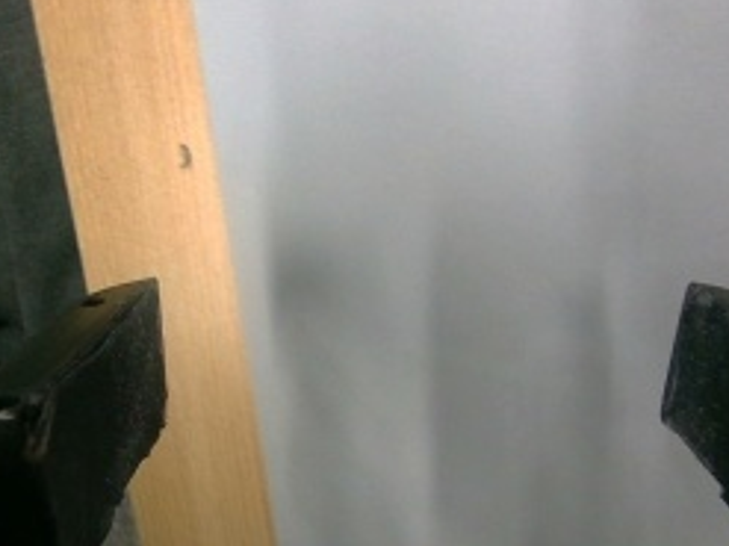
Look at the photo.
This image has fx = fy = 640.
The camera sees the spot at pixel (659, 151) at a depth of 11.8 cm.
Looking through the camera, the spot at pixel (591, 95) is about 11.8 cm away.
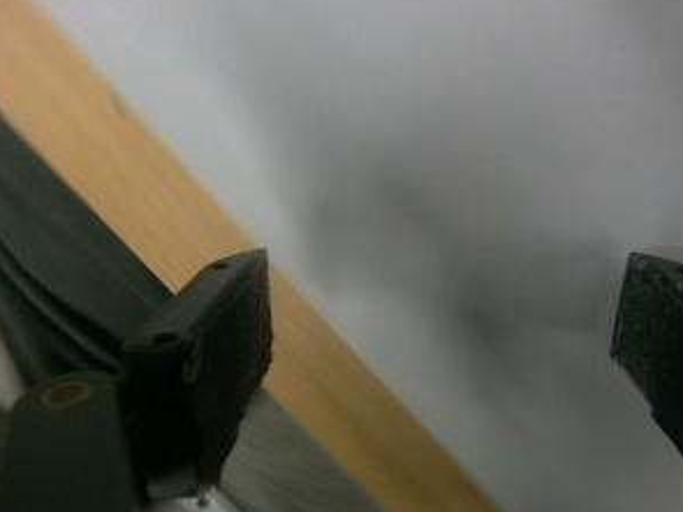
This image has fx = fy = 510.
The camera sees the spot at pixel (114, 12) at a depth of 11.9 cm.
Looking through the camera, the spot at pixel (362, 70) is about 10.8 cm away.
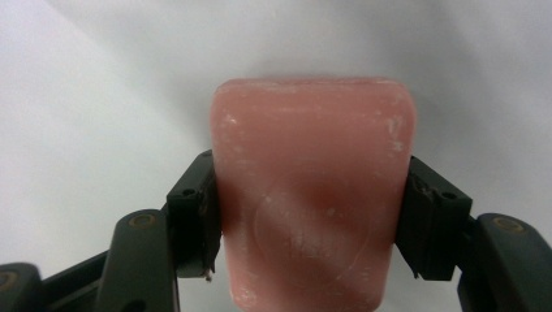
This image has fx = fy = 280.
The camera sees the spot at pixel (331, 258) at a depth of 7.4 cm.
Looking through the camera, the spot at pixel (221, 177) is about 7.0 cm away.
